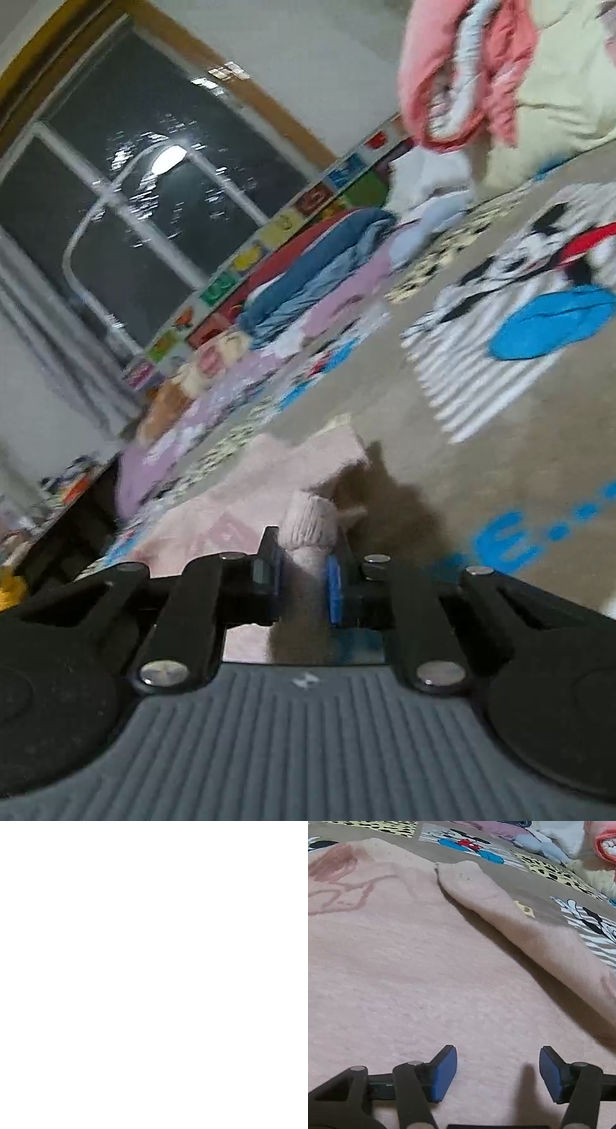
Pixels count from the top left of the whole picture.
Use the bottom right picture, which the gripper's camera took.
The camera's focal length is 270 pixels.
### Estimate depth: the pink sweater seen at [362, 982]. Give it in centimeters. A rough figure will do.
Close to 19 cm.

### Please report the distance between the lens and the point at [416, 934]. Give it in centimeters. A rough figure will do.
I'd say 25 cm.

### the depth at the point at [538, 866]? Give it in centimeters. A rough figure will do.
76 cm from the camera.

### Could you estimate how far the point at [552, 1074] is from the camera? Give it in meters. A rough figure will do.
Approximately 0.10 m.

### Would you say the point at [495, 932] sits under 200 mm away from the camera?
No

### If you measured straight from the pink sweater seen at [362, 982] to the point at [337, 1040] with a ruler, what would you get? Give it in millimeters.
Approximately 54 mm.

